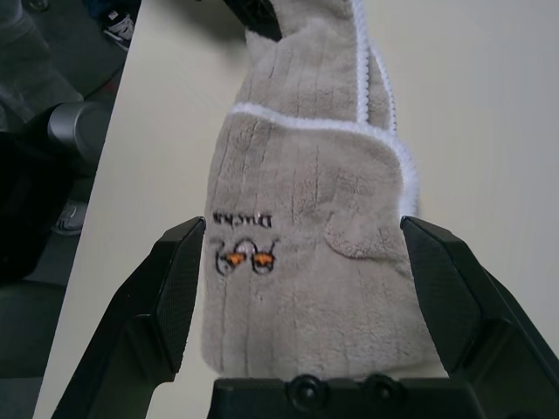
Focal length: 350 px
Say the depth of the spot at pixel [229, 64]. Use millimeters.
308 millimeters
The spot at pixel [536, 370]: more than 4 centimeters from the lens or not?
Yes
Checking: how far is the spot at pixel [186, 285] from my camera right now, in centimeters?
10.0 centimeters
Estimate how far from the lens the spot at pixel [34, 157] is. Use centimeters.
41.2 centimeters
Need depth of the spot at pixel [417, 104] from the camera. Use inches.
10.7 inches
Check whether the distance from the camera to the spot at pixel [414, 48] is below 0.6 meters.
Yes
